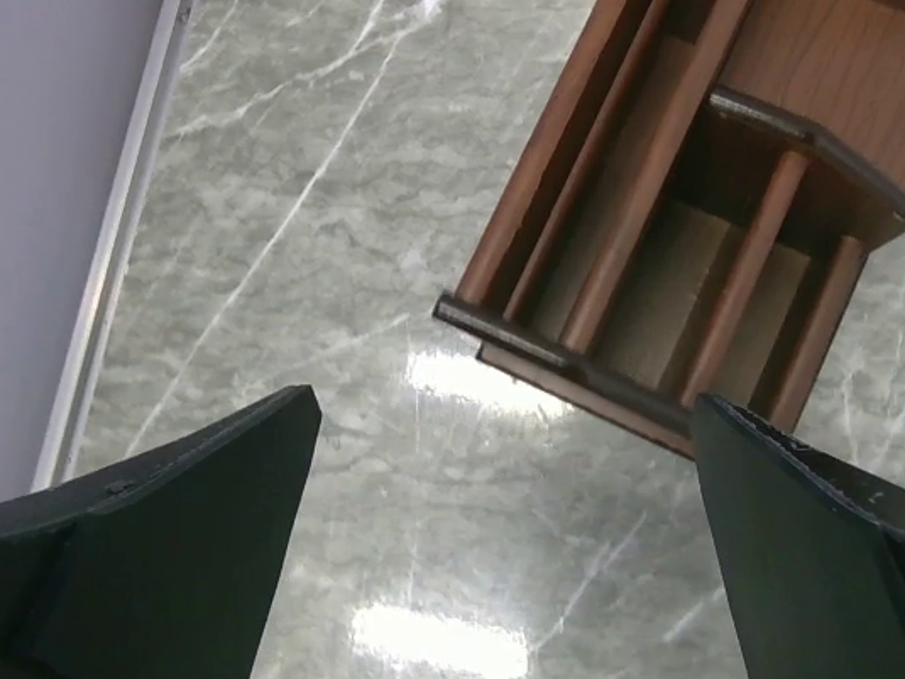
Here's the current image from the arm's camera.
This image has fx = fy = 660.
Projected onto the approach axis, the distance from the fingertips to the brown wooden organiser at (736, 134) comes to 11.5cm.
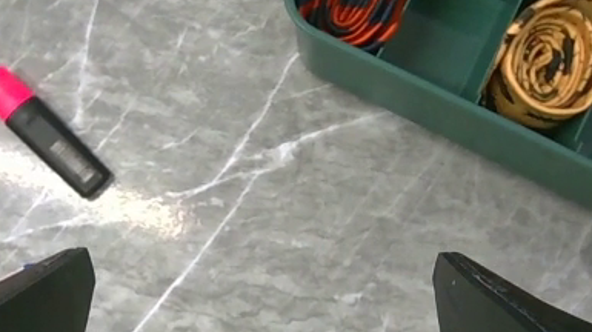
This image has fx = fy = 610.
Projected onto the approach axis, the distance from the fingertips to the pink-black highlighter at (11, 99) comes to 21.3cm.
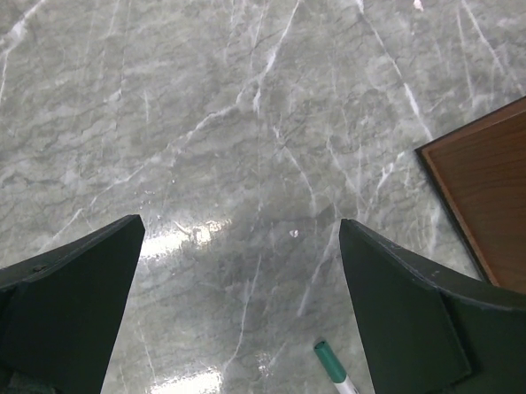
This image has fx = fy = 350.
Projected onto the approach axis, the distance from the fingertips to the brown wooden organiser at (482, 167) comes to 8.5cm.
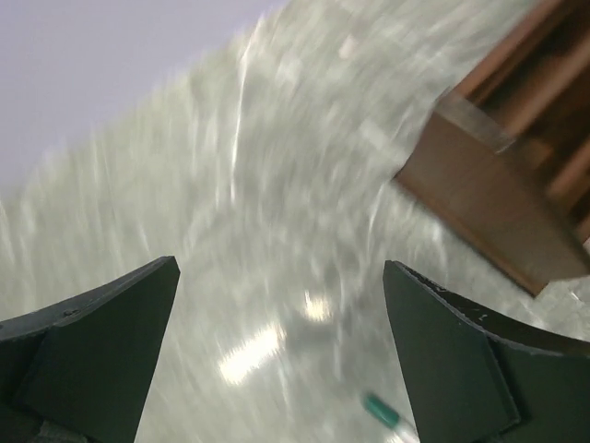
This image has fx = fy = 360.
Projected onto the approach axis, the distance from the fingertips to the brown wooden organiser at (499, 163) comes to 6.8cm.
